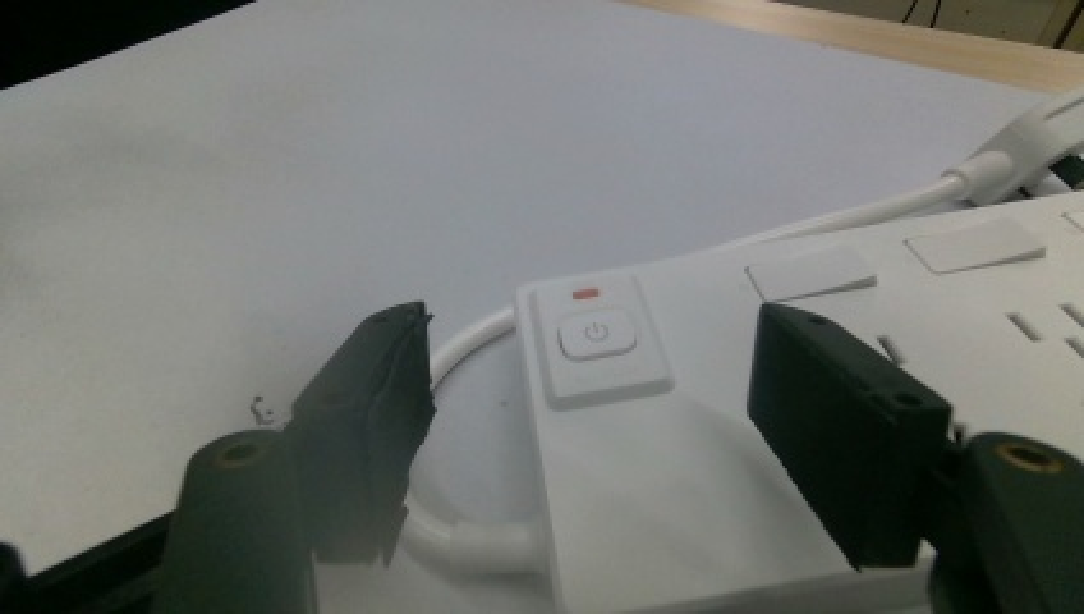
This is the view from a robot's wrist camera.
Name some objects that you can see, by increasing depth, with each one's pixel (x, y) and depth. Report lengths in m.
white power strip: [660, 489], 0.107 m
white power plug: [1052, 131], 0.161 m

